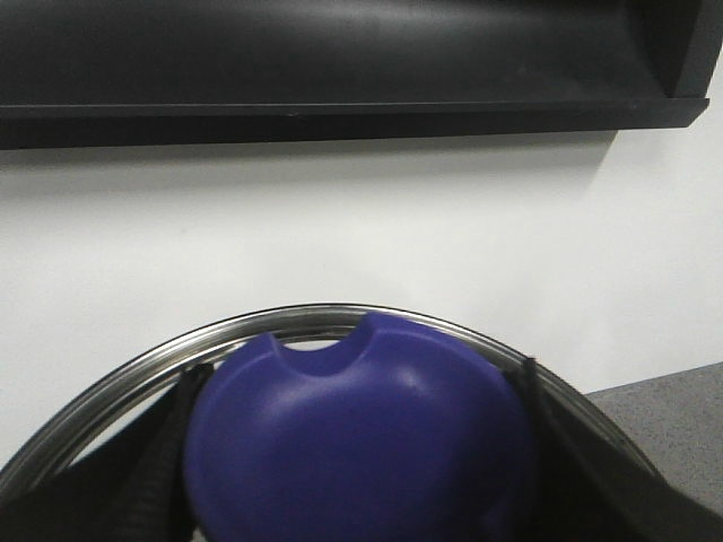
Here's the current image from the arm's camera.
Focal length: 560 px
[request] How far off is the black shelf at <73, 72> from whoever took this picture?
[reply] around 11.1 inches
